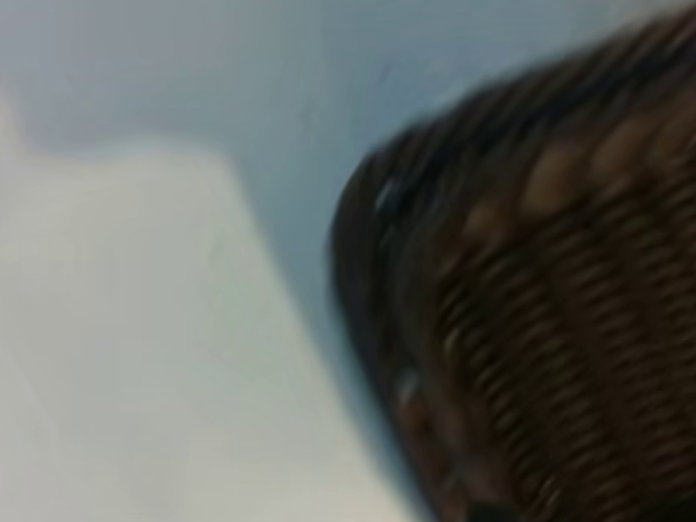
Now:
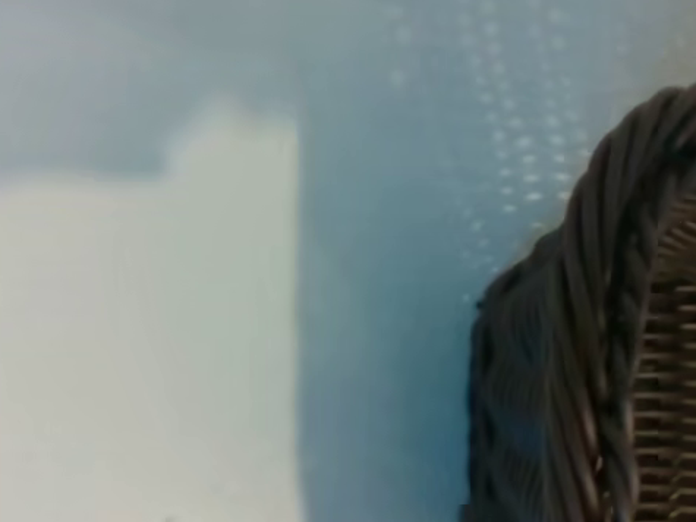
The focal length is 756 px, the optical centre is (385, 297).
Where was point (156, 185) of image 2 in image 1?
out of view
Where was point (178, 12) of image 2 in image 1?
out of view
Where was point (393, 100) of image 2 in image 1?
out of view
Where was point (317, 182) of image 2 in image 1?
out of view
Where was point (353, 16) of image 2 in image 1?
out of view
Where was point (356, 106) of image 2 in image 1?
out of view
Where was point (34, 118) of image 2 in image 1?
out of view
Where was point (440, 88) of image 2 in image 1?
out of view
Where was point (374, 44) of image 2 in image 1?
out of view
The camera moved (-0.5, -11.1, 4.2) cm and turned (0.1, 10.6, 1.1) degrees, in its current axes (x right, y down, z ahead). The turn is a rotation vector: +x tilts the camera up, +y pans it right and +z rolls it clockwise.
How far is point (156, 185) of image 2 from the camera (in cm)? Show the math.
In image 1: out of view, so can't triangulate
Depth by eye: about 25.0 cm
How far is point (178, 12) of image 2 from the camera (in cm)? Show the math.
In image 1: out of view, so can't triangulate
Depth by eye: about 24.6 cm
